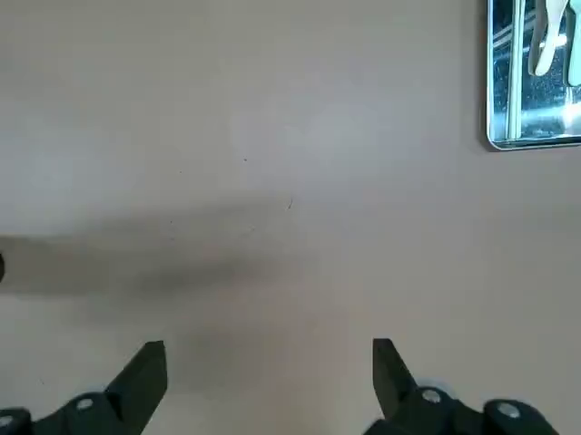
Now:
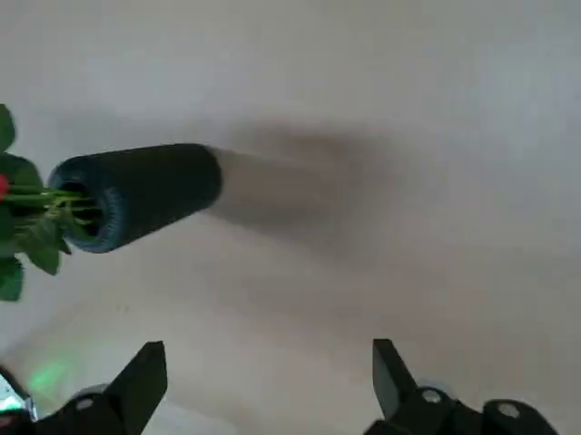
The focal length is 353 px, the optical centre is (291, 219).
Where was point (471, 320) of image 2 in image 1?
[223, 312]
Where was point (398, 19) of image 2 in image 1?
[102, 117]
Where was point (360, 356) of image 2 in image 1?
hidden
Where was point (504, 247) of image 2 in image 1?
[223, 253]
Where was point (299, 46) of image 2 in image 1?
[35, 145]
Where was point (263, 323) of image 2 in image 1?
[71, 374]
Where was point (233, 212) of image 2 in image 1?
[17, 285]
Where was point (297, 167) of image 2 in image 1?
[61, 234]
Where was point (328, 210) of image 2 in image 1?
[95, 261]
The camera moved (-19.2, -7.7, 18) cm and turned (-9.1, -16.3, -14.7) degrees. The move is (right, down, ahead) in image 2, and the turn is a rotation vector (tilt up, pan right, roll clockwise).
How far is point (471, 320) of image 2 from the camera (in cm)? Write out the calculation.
Match in image 1: (223, 312)
Lens distortion: small
With the camera's turn undone = (223, 312) rotated by (9.1, 16.3, 14.7) degrees = (311, 246)
Disparity in x = 311 - 471 = -160 px
Pixels from centre = 311 - 291 = 20 px
Depth = (focal length * move right - pixels from centre * move ahead) / disparity = (353 * (-19.2) - 20 * 18) / (-160) = (-6777.6 - 360) / (-160) = -7137.6 / (-160) = 44.6 cm
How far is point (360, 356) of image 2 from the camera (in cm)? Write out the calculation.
Match in image 1: hidden, so can't triangulate
Depth ~ 49.8 cm
